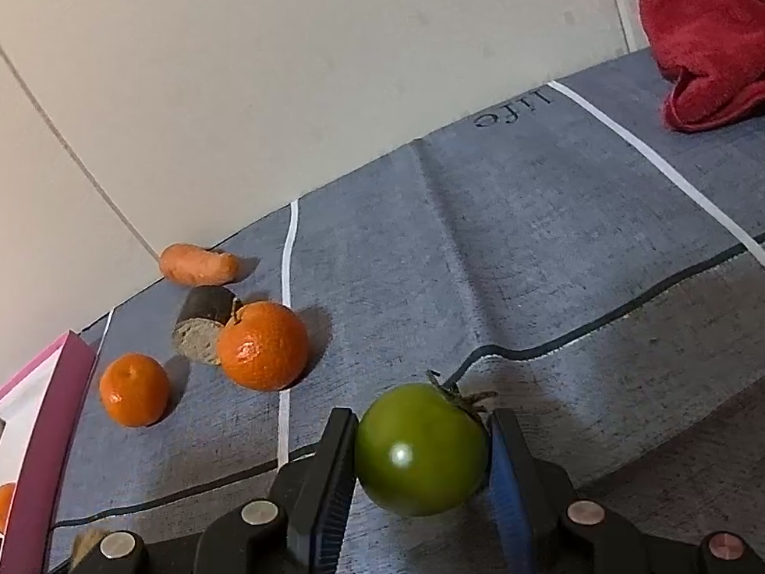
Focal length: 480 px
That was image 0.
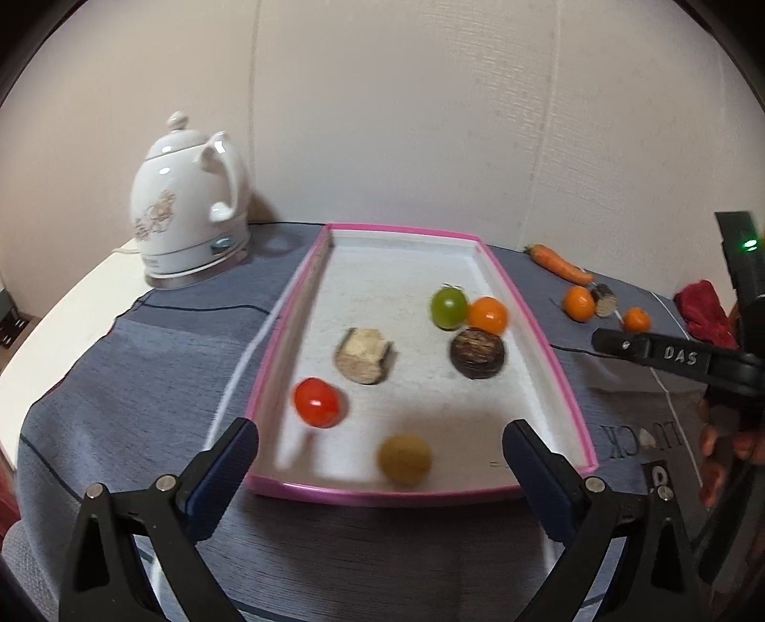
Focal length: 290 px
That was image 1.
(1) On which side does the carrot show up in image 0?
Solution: left
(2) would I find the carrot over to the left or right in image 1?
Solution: right
